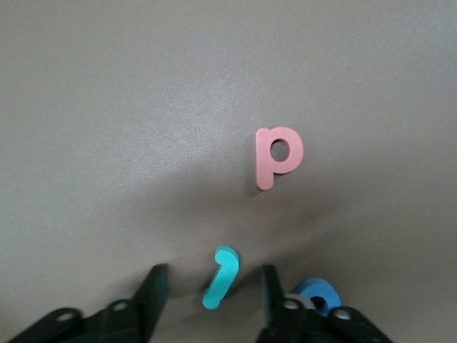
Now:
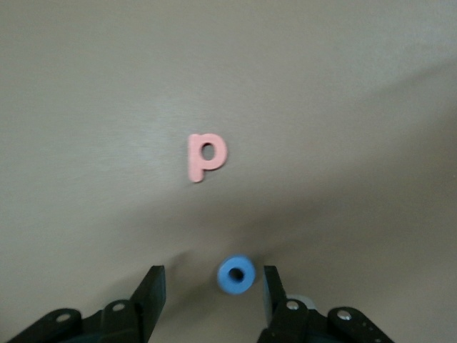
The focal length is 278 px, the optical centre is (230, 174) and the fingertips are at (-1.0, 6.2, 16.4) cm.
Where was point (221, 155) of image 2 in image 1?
[296, 154]
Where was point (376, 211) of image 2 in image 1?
out of view
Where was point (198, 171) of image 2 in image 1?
[268, 175]
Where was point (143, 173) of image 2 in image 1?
[197, 178]
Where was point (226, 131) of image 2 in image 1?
[301, 124]
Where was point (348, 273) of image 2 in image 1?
out of view
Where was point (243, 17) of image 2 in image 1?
out of view
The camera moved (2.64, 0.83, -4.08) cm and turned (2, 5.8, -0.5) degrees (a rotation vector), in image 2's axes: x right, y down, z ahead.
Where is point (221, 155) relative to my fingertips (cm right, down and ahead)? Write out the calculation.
Same point in image 1: (296, 154)
Lens distortion: small
Corrected for the turn = (296, 154) rotated by (-2, -5.8, 0.5) degrees = (267, 164)
Parallax in x = 267 - 221 = 46 px
Pixels from centre = 267 - 230 = 37 px
Depth = (focal length · move right - pixels from centre · move ahead) / parallax = (278 · 2.64 - 37 · (-4.08)) / 46 = (733.92 - (-150.96)) / 46 = 884.88 / 46 = 19.2 cm
Right of the camera = (x - centre x) · depth / focal length = (221 - 230) · 19.2 / 278 = -0.6 cm
Down from the camera = (y - centre y) · depth / focal length = (155 - 174) · 19.2 / 278 = -1.3 cm
Offset = (right, down, depth) - fingertips = (-0.6, -1.3, 19.2) - (-1.0, 6.2, 16.4) = (0.4, -7.5, 2.8) cm
Between the fingers? no
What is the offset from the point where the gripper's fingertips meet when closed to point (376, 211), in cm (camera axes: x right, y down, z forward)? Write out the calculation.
Same point in image 1: out of view, so can't triangulate
Estimated depth ≈ 20.6 cm
Right of the camera = (x - centre x) · depth / focal length = (376 - 230) · 20.6 / 278 = 10.8 cm
Down from the camera = (y - centre y) · depth / focal length = (211 - 174) · 20.6 / 278 = 2.7 cm
Offset = (right, down, depth) - fingertips = (10.8, 2.7, 20.6) - (-1.0, 6.2, 16.4) = (11.8, -3.5, 4.2) cm
Between the fingers? no
